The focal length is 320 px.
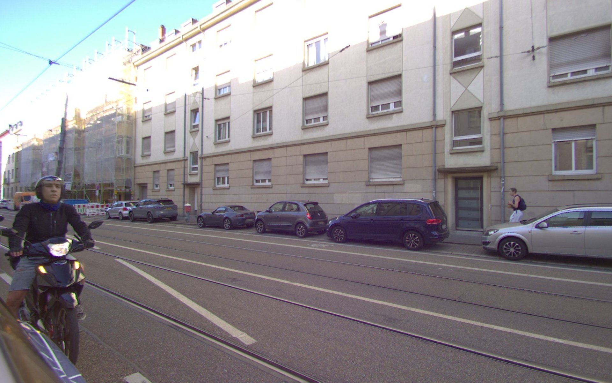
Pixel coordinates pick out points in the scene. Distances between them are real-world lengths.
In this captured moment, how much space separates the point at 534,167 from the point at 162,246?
1325 centimetres

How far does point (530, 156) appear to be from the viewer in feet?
38.2

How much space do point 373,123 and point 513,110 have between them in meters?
5.70

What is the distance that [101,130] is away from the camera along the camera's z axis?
36.5 m

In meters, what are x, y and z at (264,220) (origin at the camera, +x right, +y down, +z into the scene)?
(-1.70, 1.33, 14.67)

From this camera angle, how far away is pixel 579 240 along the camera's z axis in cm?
781

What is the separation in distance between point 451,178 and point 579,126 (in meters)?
4.38

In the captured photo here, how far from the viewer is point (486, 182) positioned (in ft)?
41.1

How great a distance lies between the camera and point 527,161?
38.3ft

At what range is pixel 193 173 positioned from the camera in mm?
25284

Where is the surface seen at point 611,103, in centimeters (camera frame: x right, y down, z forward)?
(1009, -274, 1033)

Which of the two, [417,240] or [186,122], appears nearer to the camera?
[417,240]

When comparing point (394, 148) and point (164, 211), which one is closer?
point (394, 148)

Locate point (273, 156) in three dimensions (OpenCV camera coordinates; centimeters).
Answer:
(-174, -206, 1965)

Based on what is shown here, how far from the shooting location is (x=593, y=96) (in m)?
10.6

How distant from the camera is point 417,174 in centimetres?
1414

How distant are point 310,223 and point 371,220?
299 centimetres

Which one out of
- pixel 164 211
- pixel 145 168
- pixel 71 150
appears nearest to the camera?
pixel 164 211

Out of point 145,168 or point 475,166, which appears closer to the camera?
point 475,166

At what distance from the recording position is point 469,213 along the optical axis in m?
13.3

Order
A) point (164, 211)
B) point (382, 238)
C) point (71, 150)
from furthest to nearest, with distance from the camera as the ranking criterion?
1. point (71, 150)
2. point (164, 211)
3. point (382, 238)

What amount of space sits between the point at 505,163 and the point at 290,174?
35.1 feet

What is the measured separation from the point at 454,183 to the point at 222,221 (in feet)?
36.6
